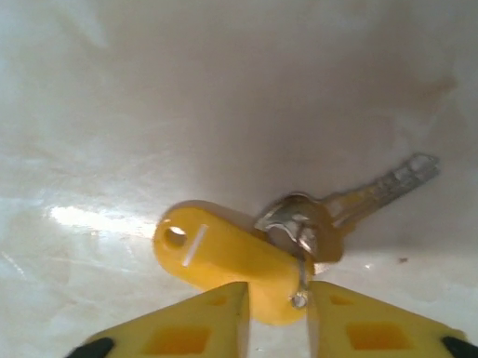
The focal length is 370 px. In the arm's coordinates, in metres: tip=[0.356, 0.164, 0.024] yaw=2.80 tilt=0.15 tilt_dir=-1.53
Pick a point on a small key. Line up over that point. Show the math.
Small key: pixel (315, 224)
Where the gripper would land: (281, 277)
Error right in the image ≈ 0.010 m
Error up in the image ≈ 0.014 m
Image right, in the arm's axes = (cos(yaw), sin(yaw)) = (cos(2.80), sin(2.80)) = (-0.942, 0.335)
Image up, in the arm's axes = (-sin(yaw), cos(yaw)) = (-0.335, -0.942)
Move = error right · image right + error up · image up = 0.010 · (-0.942, 0.335) + 0.014 · (-0.335, -0.942) = (-0.014, -0.010) m
Goal = tip + move = (0.356, 0.164) + (-0.014, -0.010) = (0.342, 0.154) m
Length of the move = √((-0.014)² + (-0.010)²) = 0.017 m
Lined up before moving (within 0.02 m)? 0.017 < 0.02, so yes
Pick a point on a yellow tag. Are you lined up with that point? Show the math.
Yellow tag: pixel (199, 247)
Where the gripper would land: (281, 277)
Error right in the image ≈ -0.023 m
Error up in the image ≈ 0.008 m
Image right, in the arm's axes = (cos(yaw), sin(yaw)) = (cos(2.80), sin(2.80)) = (-0.942, 0.335)
Image up, in the arm's axes = (-sin(yaw), cos(yaw)) = (-0.335, -0.942)
Move = error right · image right + error up · image up = -0.023 · (-0.942, 0.335) + 0.008 · (-0.335, -0.942) = (0.019, -0.015) m
Goal = tip + move = (0.356, 0.164) + (0.019, -0.015) = (0.375, 0.149) m
Length of the move = √(0.019² + (-0.015)²) = 0.024 m
Lined up (within 0.02 m)? 0.024 ≥ 0.02, so no
